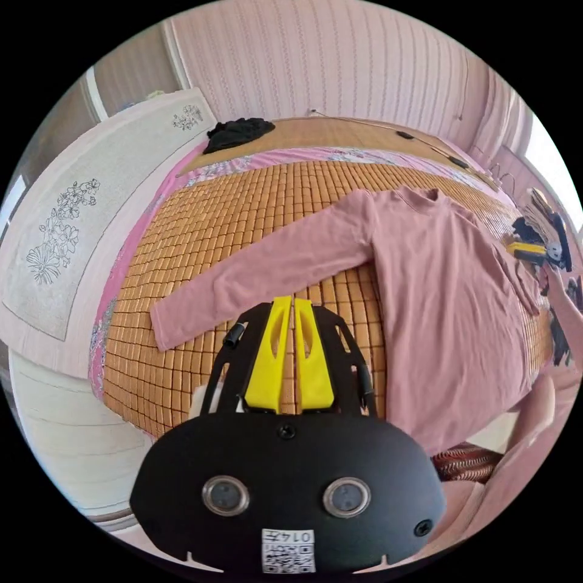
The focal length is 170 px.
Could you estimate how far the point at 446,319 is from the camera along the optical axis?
23.8 cm

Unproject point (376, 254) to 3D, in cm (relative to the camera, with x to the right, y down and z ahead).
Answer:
(17.2, -8.8, 32.1)

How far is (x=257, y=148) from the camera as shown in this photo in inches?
26.94

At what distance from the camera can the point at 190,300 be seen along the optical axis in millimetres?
317

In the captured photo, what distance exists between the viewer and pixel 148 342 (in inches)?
11.46

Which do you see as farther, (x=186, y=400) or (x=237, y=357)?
(x=186, y=400)

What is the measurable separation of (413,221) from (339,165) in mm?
352

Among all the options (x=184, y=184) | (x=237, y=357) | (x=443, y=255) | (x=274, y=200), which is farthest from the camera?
(x=184, y=184)

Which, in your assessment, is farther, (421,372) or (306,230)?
(306,230)

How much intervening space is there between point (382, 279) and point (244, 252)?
28.5 cm

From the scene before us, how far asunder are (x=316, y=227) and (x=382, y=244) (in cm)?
15.1

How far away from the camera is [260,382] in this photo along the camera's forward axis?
0.218 feet

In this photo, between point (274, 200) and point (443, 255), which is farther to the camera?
point (274, 200)

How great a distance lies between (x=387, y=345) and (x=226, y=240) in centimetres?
39.9

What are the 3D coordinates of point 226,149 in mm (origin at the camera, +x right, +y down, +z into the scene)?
(-413, -912, 765)

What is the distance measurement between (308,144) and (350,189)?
1.640 ft

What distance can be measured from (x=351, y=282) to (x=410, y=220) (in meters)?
0.274

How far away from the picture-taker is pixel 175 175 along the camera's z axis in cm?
67.8

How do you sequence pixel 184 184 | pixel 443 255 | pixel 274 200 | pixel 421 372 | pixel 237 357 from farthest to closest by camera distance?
1. pixel 184 184
2. pixel 274 200
3. pixel 443 255
4. pixel 421 372
5. pixel 237 357

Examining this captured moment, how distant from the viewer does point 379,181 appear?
0.445m

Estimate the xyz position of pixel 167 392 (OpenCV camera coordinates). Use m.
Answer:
(-0.241, 0.182, 0.244)

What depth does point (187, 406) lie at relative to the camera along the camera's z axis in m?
0.233

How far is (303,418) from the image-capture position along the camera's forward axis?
0.050 meters
